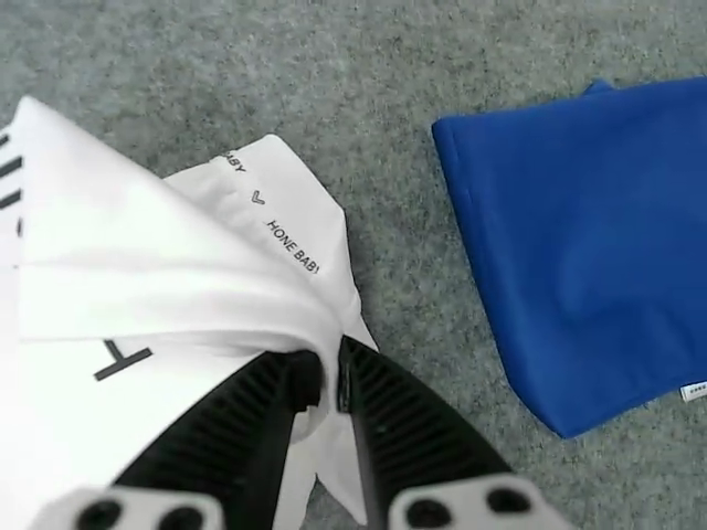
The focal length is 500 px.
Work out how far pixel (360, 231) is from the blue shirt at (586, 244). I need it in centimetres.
9.8 cm

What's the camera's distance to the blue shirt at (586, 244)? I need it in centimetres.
21.8 cm

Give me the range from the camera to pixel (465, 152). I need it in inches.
8.4 in

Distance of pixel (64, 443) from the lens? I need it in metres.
0.158 m

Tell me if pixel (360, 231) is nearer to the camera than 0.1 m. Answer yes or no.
no

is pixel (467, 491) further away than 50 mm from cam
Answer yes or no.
yes

